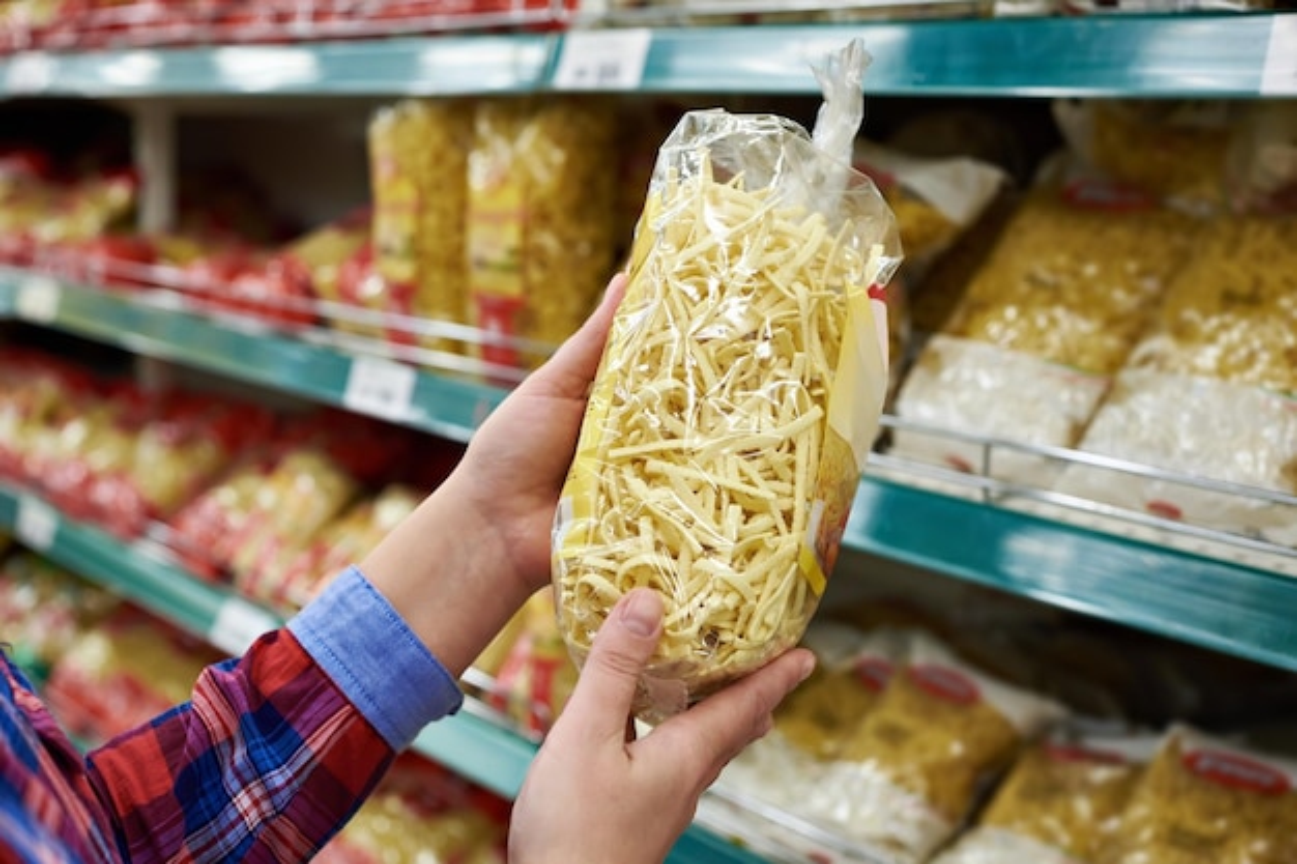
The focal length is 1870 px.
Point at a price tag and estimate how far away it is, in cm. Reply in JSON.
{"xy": [603, 59], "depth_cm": 107.7}
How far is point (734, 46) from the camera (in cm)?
101.2
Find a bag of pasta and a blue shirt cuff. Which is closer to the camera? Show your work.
Bag of pasta: pixel (734, 392), depth: about 76.2 cm
Blue shirt cuff: pixel (376, 659), depth: about 92.6 cm
Comparison: 76.2 < 92.6
Closer: bag of pasta
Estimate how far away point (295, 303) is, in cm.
141.9
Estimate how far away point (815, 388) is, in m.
0.771
